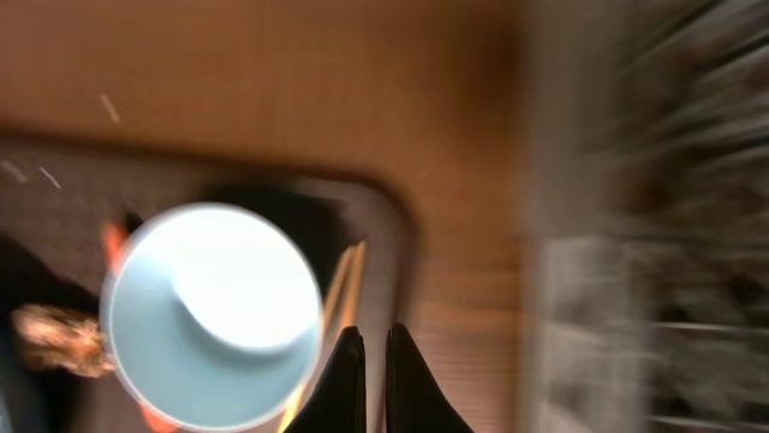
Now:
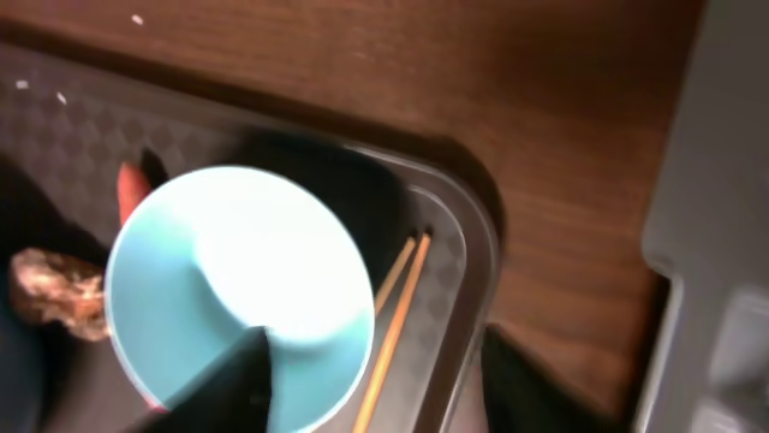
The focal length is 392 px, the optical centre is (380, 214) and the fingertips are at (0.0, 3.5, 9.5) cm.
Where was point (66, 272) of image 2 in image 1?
[66, 321]
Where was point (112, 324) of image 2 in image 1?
[114, 351]
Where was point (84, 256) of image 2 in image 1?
[80, 306]
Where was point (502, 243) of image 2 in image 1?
[422, 240]
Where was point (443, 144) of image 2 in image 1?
[367, 172]
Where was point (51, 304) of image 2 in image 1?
[52, 351]
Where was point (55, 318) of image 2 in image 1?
[57, 362]
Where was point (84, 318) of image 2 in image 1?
[85, 359]
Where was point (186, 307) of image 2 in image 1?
[174, 333]
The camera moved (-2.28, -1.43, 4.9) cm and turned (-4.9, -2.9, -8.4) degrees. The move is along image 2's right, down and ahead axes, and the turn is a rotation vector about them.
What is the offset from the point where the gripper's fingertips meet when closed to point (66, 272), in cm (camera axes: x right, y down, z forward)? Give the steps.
In image 1: (66, 321)
Lens distortion: small
Corrected for the turn = (66, 321) rotated by (4.9, 2.9, 8.4) degrees = (92, 240)
Parallax in y = 240 - 272 = -32 px
Pixels from centre = 240 - 214 = 26 px
Depth = (focal length × move down - pixels from centre × move ahead) / parallax = (392 × (-1.43) - 26 × 4.9) / (-32) = (-560.56 - 127.4) / (-32) = -687.96 / (-32) = 21.5 cm
Right of the camera ≈ -17.5 cm
Down from the camera ≈ 3.2 cm
From the fingertips = (right, down, depth) - fingertips = (-17.5, 3.2, 21.5) - (0.0, 3.5, 9.5) = (-17.5, -0.3, 12.0) cm
Is that point where the fingertips would close? no
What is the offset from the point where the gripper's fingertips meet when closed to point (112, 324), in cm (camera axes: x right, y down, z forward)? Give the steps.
In image 1: (114, 351)
Lens distortion: small
Corrected for the turn = (114, 351) rotated by (4.9, 2.9, 8.4) degrees = (134, 274)
Parallax in y = 274 - 324 = -50 px
Pixels from centre = 274 - 214 = 60 px
Depth = (focal length × move down - pixels from centre × move ahead) / parallax = (392 × (-1.43) - 60 × 4.9) / (-50) = (-560.56 - 294) / (-50) = -854.56 / (-50) = 17.1 cm
Right of the camera ≈ -11.9 cm
Down from the camera ≈ 4.8 cm
From the fingertips = (right, down, depth) - fingertips = (-11.9, 4.8, 17.1) - (0.0, 3.5, 9.5) = (-11.9, 1.3, 7.6) cm
Is that point where the fingertips would close? no
